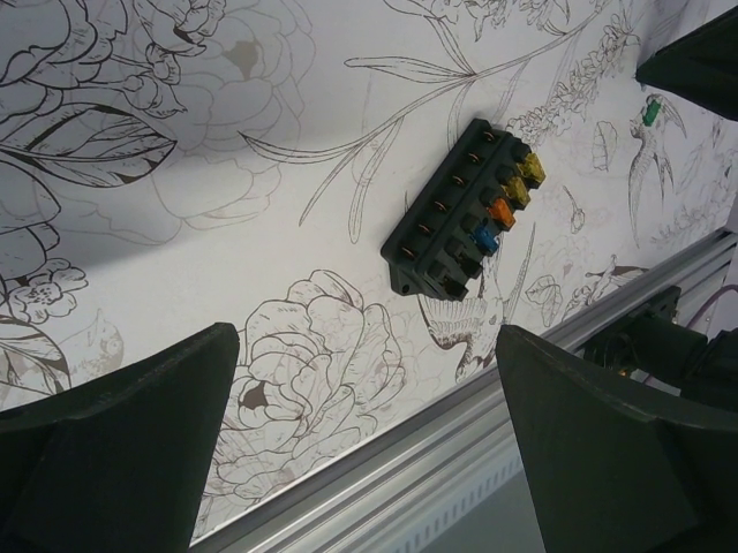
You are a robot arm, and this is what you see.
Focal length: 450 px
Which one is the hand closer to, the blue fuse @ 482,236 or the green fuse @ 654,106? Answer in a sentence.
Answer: Looking at the blue fuse @ 482,236 and the green fuse @ 654,106, the one closer to the robot's fingers is the blue fuse.
